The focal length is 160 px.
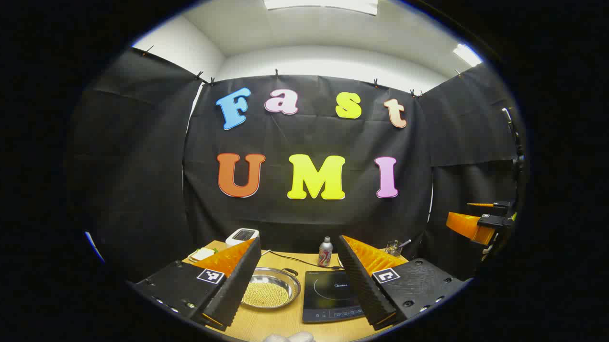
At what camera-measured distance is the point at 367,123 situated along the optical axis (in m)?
0.838

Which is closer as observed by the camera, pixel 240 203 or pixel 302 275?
pixel 302 275

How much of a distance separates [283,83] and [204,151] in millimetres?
704

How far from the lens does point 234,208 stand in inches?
30.48

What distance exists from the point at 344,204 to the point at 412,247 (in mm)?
620

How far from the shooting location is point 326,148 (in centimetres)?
81.9

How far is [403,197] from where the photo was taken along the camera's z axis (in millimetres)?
802

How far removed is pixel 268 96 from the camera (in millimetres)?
831

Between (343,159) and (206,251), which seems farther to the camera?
(343,159)

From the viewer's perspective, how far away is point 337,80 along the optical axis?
857 mm

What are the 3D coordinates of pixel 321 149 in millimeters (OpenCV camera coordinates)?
(89, -130, 817)

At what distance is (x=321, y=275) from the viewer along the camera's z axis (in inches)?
17.23

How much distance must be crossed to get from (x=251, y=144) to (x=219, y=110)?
37.1cm

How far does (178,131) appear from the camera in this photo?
0.663 m

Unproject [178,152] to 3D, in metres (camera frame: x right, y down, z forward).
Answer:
(-0.757, -0.133, 0.685)

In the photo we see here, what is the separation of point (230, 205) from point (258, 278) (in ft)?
1.635

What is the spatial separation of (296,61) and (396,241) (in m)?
1.489

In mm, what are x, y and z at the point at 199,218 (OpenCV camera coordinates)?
(-657, 334, 757)

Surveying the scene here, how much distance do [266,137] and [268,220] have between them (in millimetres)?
516

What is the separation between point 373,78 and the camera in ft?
2.965

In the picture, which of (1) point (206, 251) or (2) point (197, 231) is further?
(2) point (197, 231)
